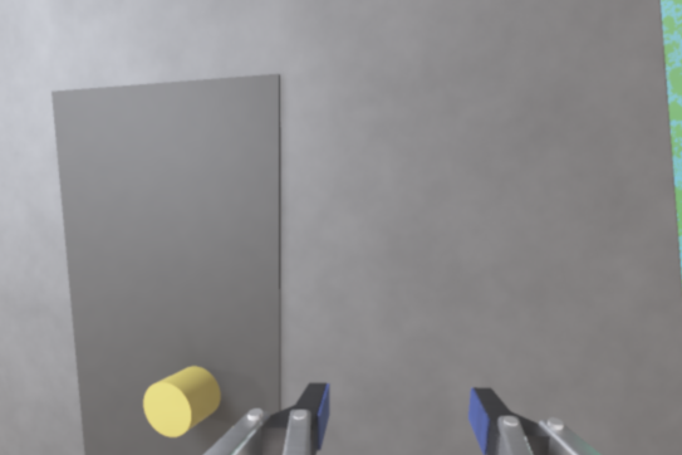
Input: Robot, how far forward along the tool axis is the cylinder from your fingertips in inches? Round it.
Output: 6
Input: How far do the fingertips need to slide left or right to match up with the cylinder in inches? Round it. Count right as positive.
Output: -8
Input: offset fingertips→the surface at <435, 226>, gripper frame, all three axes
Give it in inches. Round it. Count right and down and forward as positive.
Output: 1, -2, 6
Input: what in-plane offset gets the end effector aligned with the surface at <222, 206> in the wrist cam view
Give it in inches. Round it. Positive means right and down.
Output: -6, -3
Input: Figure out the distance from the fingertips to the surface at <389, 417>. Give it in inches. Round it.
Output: 8
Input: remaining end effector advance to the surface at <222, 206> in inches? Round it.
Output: 8
